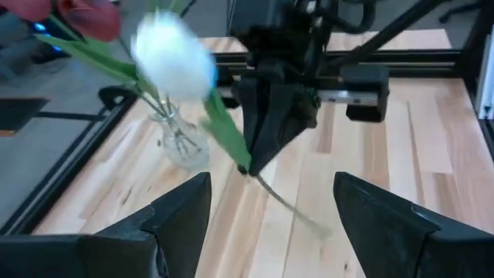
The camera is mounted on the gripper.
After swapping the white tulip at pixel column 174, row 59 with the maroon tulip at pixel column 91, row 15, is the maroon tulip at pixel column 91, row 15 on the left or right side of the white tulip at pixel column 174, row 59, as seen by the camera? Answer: right
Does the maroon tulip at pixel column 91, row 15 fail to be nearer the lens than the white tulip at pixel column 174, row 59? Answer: yes
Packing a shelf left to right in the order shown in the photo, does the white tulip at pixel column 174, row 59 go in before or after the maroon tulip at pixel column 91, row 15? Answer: after
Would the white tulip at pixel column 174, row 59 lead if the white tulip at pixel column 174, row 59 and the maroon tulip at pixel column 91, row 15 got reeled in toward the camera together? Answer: yes
